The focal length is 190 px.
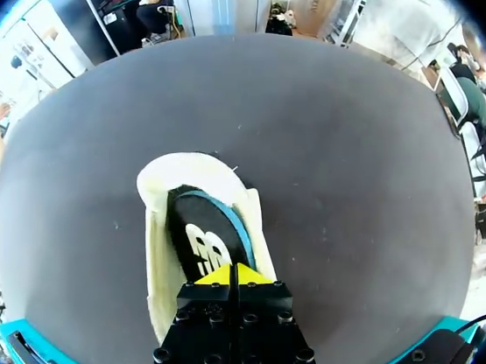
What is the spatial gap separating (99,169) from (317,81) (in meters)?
0.348

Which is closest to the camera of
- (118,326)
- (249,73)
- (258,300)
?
(258,300)

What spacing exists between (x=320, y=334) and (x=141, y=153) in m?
0.318

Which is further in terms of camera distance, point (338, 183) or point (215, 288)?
point (338, 183)

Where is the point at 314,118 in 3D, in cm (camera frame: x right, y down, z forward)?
(9.4, -8.5, 22.4)

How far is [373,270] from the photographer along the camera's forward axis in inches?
6.87

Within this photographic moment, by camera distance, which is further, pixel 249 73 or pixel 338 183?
pixel 249 73

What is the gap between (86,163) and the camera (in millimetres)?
202

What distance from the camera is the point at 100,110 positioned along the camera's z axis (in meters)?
0.226

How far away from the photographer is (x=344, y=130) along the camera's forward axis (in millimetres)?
222

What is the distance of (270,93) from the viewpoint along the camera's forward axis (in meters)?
0.232

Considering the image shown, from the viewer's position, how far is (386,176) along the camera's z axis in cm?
20.7

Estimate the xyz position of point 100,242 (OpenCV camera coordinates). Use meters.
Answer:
(-0.179, 0.075, 0.175)

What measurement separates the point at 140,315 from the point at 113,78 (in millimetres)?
389

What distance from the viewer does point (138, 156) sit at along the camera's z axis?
205 mm

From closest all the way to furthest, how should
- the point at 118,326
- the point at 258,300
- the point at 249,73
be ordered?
the point at 258,300, the point at 118,326, the point at 249,73

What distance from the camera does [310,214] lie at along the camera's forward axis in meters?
0.192

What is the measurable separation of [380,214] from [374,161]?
0.073 m

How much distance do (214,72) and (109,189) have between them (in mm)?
221

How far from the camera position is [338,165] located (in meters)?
0.208

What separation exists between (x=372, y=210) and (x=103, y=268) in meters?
0.353

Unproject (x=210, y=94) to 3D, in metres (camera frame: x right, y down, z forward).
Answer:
(-0.043, -0.120, 0.230)

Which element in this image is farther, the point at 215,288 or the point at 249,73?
the point at 249,73
